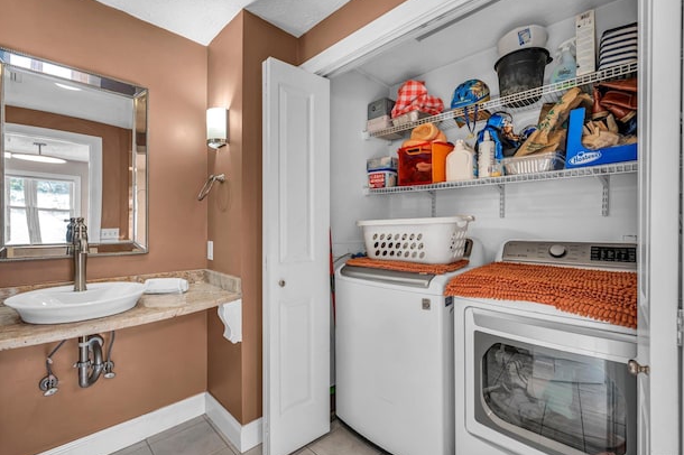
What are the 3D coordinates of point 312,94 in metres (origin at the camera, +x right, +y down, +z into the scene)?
(-0.18, -0.79, 1.86)

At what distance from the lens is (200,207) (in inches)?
83.8

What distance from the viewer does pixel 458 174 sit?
1841mm

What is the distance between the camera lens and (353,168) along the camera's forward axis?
2.34 m

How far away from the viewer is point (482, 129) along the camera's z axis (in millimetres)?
1929

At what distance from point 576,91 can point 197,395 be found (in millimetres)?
2773

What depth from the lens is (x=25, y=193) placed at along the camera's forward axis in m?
1.54

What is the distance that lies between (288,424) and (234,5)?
92.4 inches

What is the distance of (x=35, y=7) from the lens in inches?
60.7

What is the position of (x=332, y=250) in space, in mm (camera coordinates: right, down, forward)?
(-67, 157, 2174)

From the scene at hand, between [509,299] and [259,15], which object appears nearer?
[509,299]

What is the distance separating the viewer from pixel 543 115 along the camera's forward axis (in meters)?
1.68

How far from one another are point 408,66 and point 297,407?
237 centimetres

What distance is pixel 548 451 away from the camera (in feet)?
4.04

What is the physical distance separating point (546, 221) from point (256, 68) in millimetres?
1909

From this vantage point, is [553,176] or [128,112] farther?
[128,112]

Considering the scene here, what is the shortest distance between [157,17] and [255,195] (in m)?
1.22

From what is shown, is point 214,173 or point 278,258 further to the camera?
point 214,173

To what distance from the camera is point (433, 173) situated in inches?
76.3

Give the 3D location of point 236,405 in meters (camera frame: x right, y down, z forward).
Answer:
(-0.62, 1.03, 1.84)

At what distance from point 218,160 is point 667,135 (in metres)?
2.01
